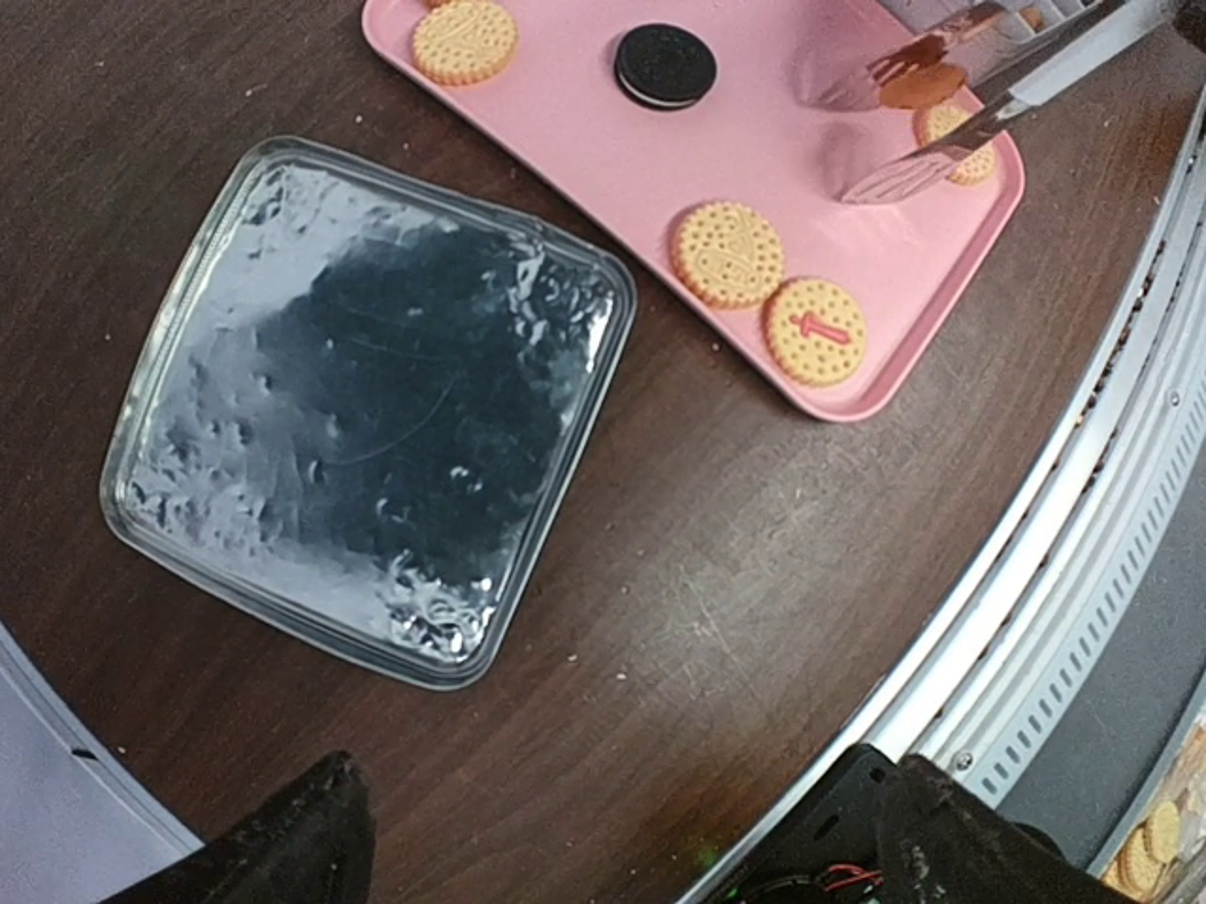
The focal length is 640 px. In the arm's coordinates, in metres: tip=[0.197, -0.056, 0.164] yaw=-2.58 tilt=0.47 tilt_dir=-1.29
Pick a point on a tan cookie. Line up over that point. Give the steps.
Tan cookie: pixel (814, 319)
Spot straight below the gripper: (572, 615)
Error right in the picture ≈ 0.102 m
Error up in the picture ≈ 0.123 m
Picture right, in the arm's axes = (cos(yaw), sin(yaw)) = (cos(-2.58), sin(-2.58)) = (-0.846, -0.533)
Picture up, in the arm's axes = (-sin(yaw), cos(yaw)) = (0.533, -0.846)
Move = error right × picture right + error up × picture up = 0.102 × (-0.846, -0.533) + 0.123 × (0.533, -0.846) = (-0.021, -0.158) m
New position = tip + move = (0.197, -0.056) + (-0.021, -0.158) = (0.176, -0.214) m
Distance to move = √((-0.021)² + (-0.158)²) = 0.159 m
Lined up before the move (within 0.02 m)? 0.159 ≥ 0.02, so no
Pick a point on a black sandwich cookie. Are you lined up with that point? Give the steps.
Black sandwich cookie: pixel (664, 64)
Spot straight below the gripper: (572, 615)
Error right in the picture ≈ 0.036 m
Error up in the picture ≈ 0.241 m
Picture right, in the arm's axes = (cos(yaw), sin(yaw)) = (cos(-2.58), sin(-2.58)) = (-0.846, -0.533)
Picture up, in the arm's axes = (-sin(yaw), cos(yaw)) = (0.533, -0.846)
Move = error right × picture right + error up × picture up = 0.036 × (-0.846, -0.533) + 0.241 × (0.533, -0.846) = (0.098, -0.223) m
New position = tip + move = (0.197, -0.056) + (0.098, -0.223) = (0.295, -0.279) m
Distance to move = √(0.098² + (-0.223)²) = 0.244 m
Lined up (within 0.02 m)? 0.244 ≥ 0.02, so no
